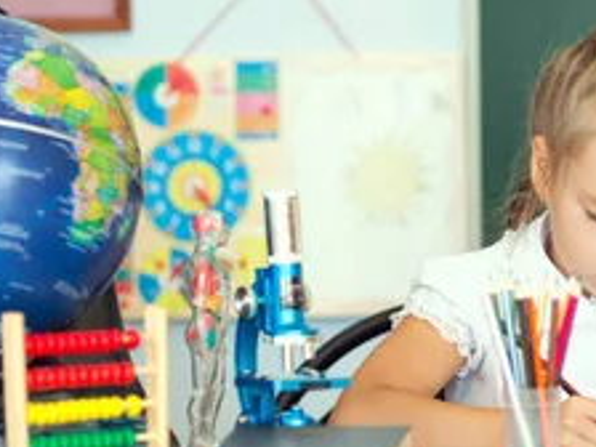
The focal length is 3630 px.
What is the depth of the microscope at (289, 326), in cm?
318.8
